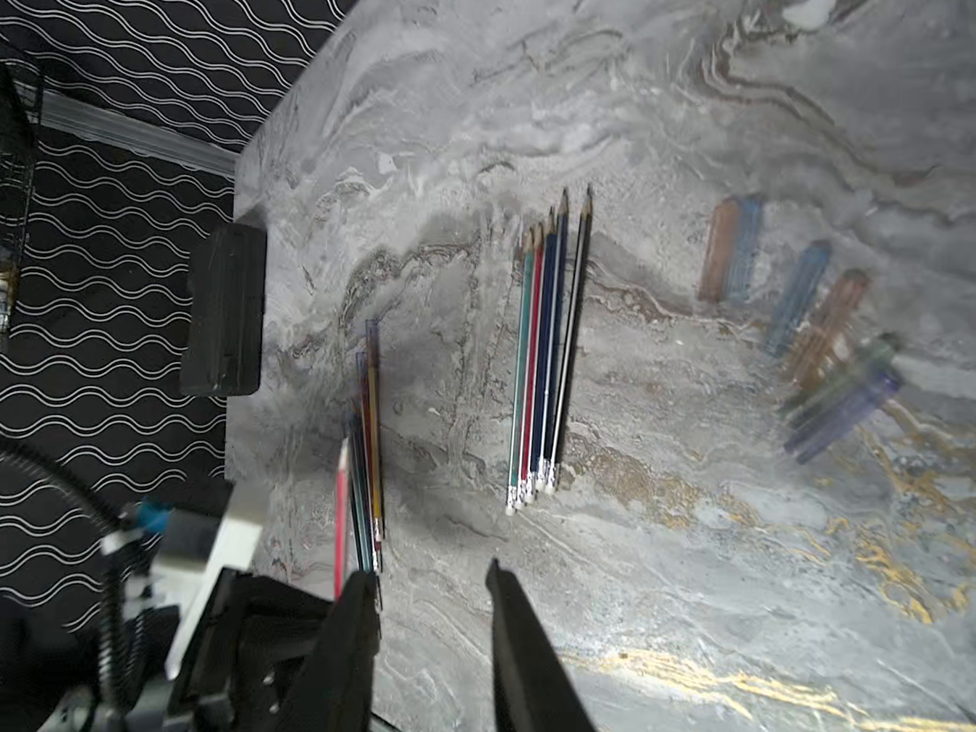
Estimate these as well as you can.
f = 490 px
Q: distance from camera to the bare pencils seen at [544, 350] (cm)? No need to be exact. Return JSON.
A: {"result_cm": 33}
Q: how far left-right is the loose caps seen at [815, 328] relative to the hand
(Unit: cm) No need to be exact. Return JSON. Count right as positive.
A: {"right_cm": 17}
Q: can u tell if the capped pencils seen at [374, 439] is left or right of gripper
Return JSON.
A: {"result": "left"}
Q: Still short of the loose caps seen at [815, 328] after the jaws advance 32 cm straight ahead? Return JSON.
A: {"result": false}
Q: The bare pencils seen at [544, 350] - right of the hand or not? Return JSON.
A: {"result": true}
